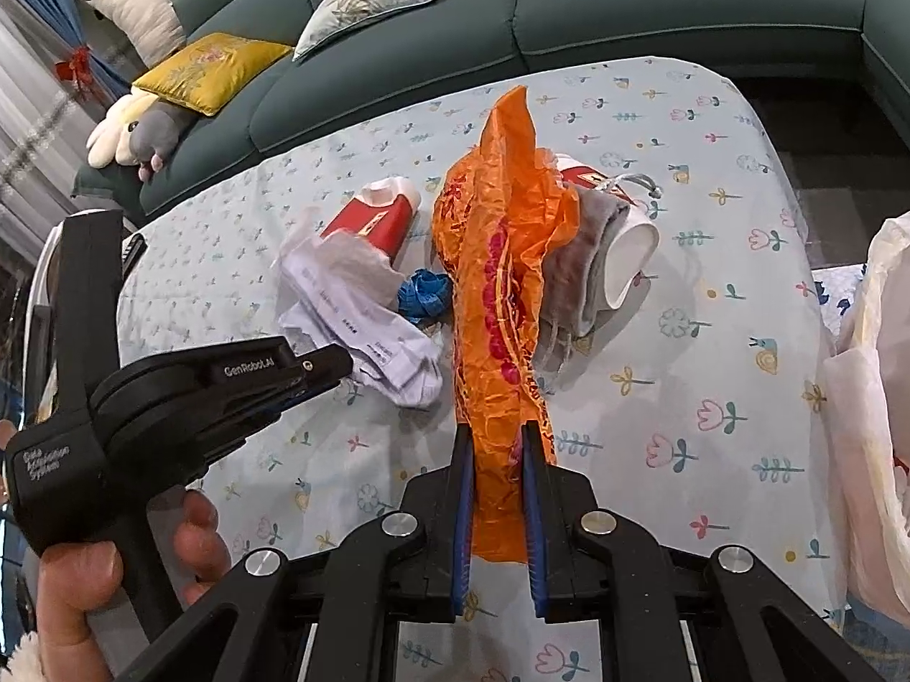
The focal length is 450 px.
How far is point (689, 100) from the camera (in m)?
0.299
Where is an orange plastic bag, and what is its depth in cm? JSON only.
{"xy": [481, 253], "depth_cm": 13.8}
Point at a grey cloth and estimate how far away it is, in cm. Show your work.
Position in the image: (573, 265)
Opposite edges: (558, 328), (599, 190)
Span in the image = √((599 - 558)² + (328 - 190)²) = 144 px
Actual span ≈ 6.8 cm
Distance = focal length · actual span / span in the image = 450 · 6.8 / 144 = 21.2 cm
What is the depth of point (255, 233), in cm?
42.6
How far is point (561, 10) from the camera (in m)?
0.637
